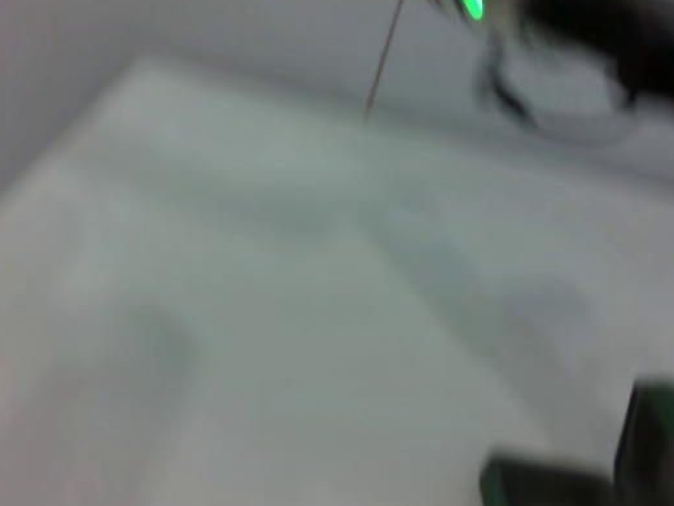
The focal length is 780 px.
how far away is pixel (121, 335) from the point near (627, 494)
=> around 265 mm
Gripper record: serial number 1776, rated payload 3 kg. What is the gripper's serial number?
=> 1776
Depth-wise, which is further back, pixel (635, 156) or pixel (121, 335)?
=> pixel (635, 156)
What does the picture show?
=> A blurry, pale, mostly empty surface with faint shadows, dark gripper parts at the lower right, and dark cable-like shapes with a green glow at the top right.
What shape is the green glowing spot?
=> A small elongated oval
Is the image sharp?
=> No, it's very blurry
